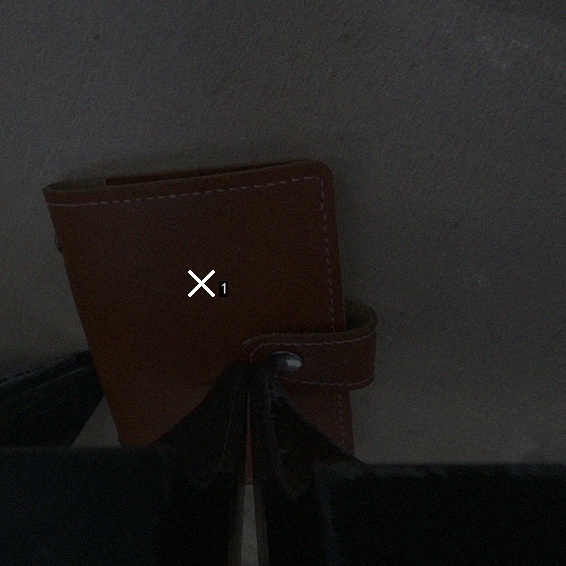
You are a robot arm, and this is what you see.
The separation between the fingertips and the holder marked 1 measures 32 millimetres.
